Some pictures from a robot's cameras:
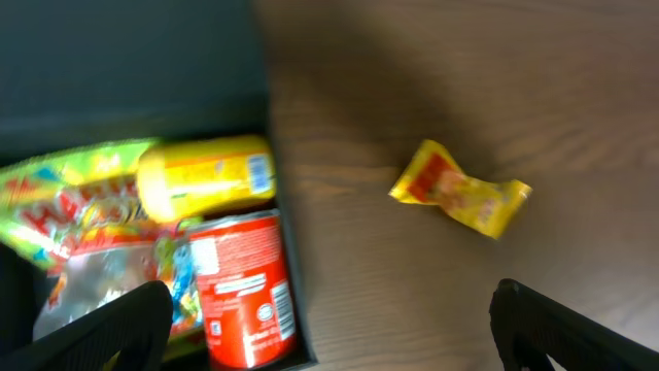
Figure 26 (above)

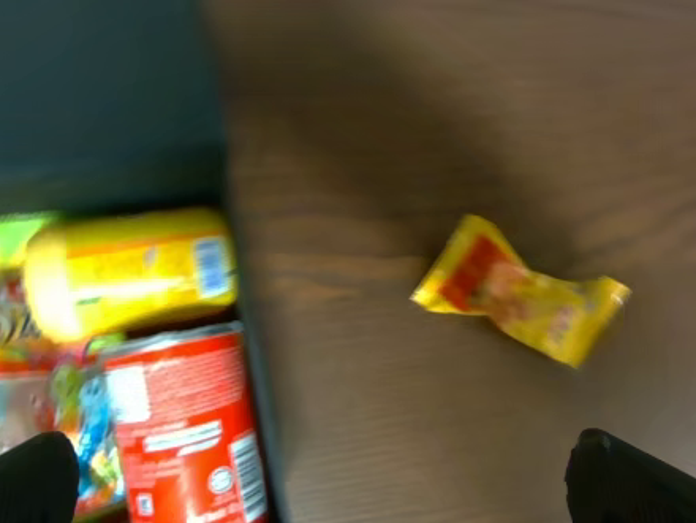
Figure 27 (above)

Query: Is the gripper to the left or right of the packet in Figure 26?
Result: left
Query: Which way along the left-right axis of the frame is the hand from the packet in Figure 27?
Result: left
